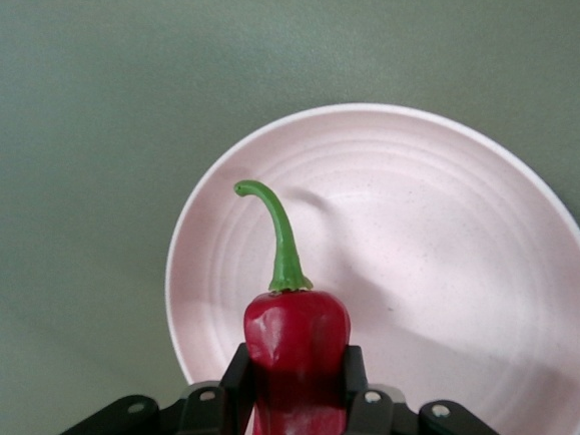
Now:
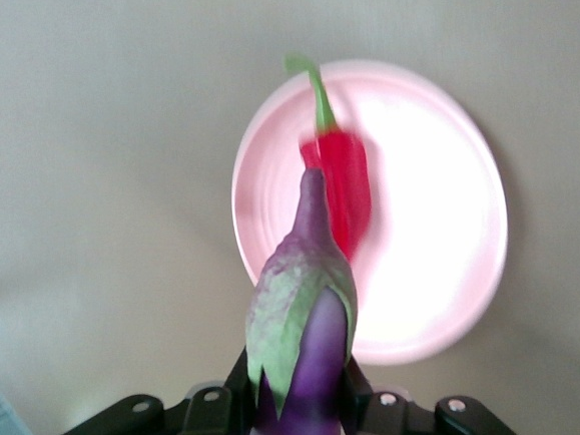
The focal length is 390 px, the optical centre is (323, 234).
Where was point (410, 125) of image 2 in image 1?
[429, 181]
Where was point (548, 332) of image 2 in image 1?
out of view
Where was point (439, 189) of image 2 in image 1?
[478, 267]
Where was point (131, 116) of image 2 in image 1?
out of view
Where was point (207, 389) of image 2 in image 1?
on the gripper
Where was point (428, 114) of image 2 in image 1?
[459, 165]
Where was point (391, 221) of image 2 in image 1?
[409, 312]
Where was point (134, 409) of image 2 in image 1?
on the gripper
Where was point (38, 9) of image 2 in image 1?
out of view
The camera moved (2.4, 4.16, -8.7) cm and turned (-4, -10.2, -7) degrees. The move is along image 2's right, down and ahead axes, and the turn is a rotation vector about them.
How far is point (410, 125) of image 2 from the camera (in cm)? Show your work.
In image 1: (429, 181)
Lens distortion: small
Corrected for the turn = (429, 181) rotated by (4, 10.2, 7) degrees = (518, 167)
Shift in x = 518 - 410 = 108 px
Pixels from centre = 518 - 323 = 195 px
Depth = (focal length * move right - pixels from centre * move ahead) / shift = (390 * 2.4 - 195 * (-8.7)) / 108 = (936 - (-1696.5)) / 108 = 2632.5 / 108 = 24.4 cm
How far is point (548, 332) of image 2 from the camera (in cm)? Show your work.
In image 1: out of view, so can't triangulate
Estimated depth ≈ 24.0 cm
